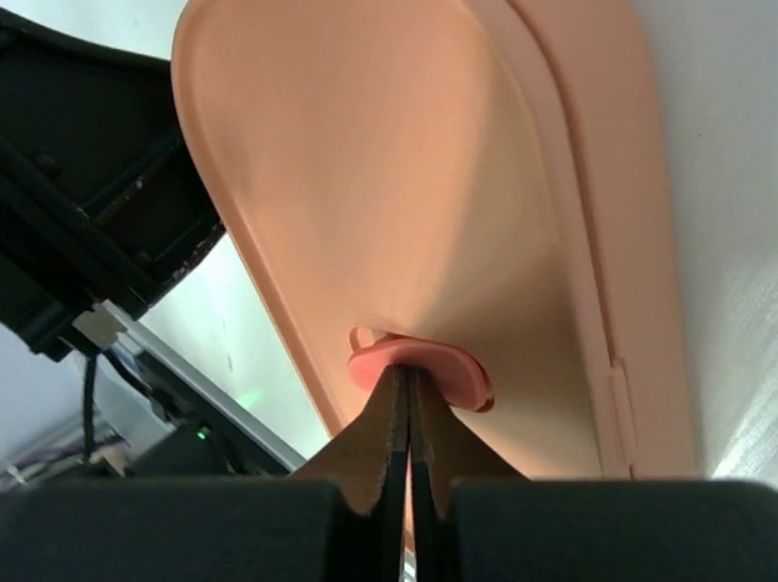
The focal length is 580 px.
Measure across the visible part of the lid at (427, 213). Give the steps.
Real size: about 11.2 cm
Edge pixels: (230, 232), (666, 191)
Size in the image = sqrt((666 - 230)^2 + (232 - 191)^2) = 438 px
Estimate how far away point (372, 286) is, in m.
0.138
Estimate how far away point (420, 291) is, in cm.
12.7
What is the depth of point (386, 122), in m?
0.108
